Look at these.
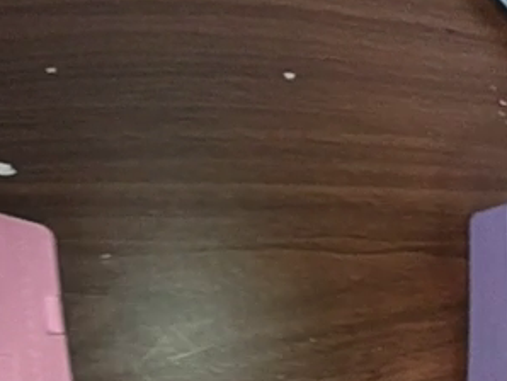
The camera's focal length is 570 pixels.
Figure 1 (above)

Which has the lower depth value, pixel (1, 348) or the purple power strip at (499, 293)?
Pixel (1, 348)
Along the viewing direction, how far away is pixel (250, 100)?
0.263 meters
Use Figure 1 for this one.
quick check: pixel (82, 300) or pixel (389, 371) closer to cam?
Pixel (82, 300)
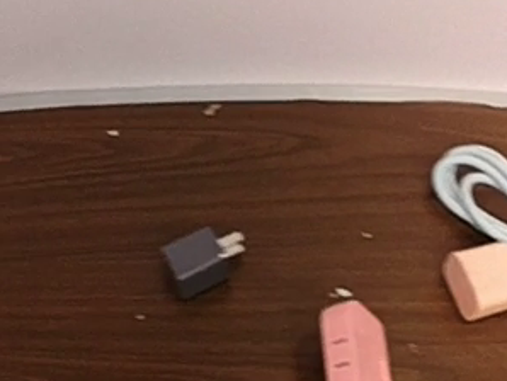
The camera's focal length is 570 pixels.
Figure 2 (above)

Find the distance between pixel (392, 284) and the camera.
0.357 meters
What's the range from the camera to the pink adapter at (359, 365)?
0.270 meters
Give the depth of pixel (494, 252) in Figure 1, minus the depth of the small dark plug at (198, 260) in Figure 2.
-0.070 meters
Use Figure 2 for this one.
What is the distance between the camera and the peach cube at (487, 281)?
0.327 meters
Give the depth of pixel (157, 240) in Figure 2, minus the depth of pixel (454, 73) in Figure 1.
0.060 meters
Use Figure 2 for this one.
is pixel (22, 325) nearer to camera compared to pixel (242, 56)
Yep
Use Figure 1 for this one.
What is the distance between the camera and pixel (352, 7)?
0.302 meters
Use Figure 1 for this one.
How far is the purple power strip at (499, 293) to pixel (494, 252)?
0.021 meters
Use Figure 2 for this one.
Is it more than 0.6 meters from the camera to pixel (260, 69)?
Nope
